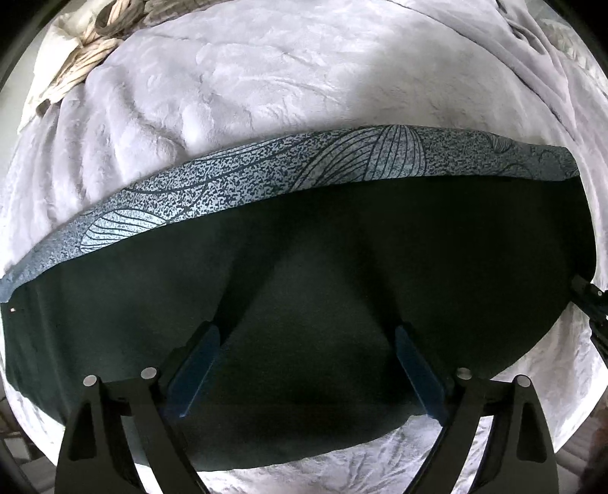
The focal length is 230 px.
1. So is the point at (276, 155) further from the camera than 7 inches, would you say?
No
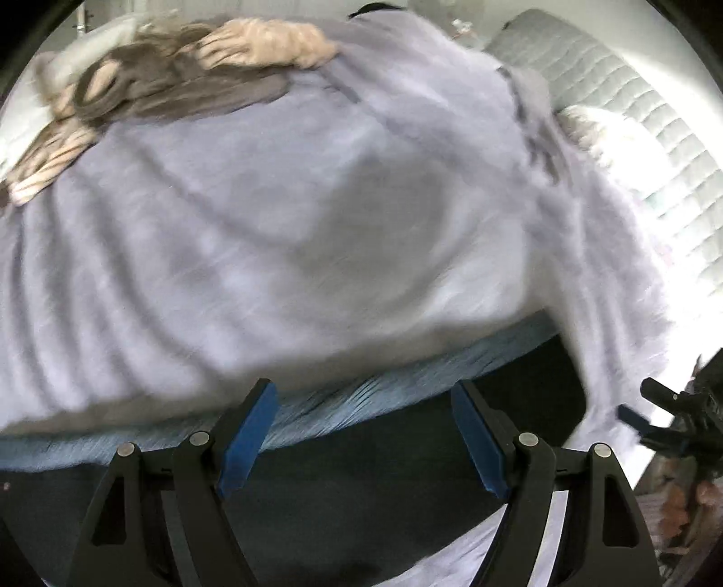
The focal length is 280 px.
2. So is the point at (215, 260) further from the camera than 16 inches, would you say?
No
